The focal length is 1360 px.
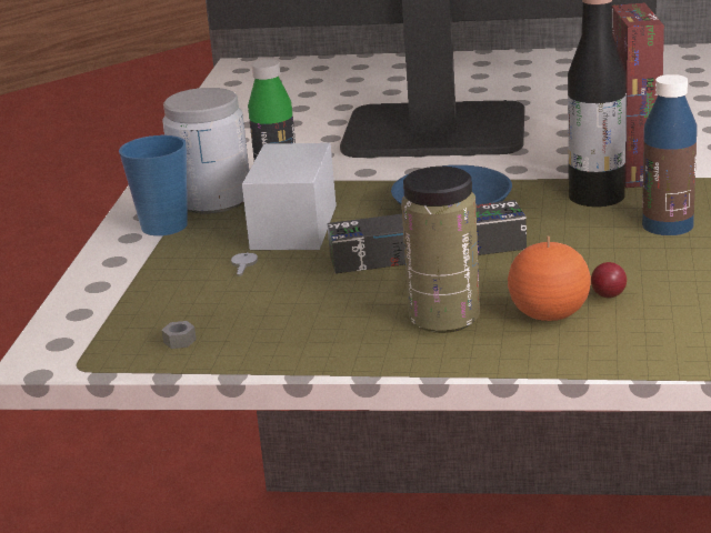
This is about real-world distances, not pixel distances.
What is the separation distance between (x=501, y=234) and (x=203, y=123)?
34.5cm

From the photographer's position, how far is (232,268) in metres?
1.362

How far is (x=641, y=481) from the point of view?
2.257 m

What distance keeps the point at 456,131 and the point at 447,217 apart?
1.665ft

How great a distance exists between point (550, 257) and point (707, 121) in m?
0.552

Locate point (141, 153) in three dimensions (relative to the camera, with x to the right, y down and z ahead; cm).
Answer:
(-22.9, -12.1, 146.0)

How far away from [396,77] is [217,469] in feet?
2.916

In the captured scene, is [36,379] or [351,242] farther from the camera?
[351,242]

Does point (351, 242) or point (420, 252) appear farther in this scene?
point (351, 242)

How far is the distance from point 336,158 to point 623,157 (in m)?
0.364

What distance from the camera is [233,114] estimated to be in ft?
4.813

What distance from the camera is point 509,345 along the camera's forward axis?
3.862ft

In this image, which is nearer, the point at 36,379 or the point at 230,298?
the point at 36,379

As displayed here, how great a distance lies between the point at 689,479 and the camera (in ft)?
7.361

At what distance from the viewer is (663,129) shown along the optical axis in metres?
1.310

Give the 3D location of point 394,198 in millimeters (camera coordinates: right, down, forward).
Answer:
(41, -72, 1427)

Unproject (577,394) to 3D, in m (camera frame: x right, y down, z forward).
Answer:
(0.183, 0.106, 1.120)

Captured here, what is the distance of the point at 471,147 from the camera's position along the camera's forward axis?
1592 millimetres

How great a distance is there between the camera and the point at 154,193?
1421mm

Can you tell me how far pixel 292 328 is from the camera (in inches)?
48.70

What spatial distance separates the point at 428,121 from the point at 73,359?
1.969 feet
